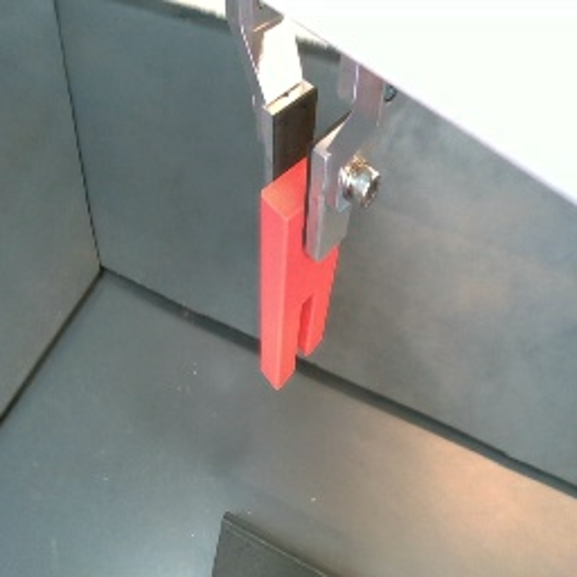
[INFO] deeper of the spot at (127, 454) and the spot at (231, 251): spot at (231, 251)
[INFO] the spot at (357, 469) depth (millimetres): 291
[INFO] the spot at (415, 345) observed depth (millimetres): 302
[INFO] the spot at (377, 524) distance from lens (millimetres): 273
